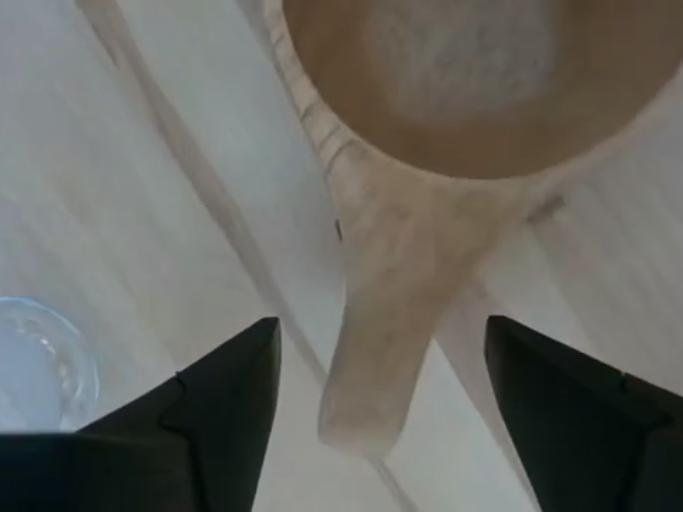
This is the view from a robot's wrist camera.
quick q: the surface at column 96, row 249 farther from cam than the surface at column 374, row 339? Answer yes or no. Yes.
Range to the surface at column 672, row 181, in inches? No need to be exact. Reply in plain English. Roughly 6 inches.
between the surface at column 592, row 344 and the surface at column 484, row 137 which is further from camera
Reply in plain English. The surface at column 592, row 344 is further away.
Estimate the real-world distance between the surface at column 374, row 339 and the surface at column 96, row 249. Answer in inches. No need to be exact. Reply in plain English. My estimate is 5 inches.
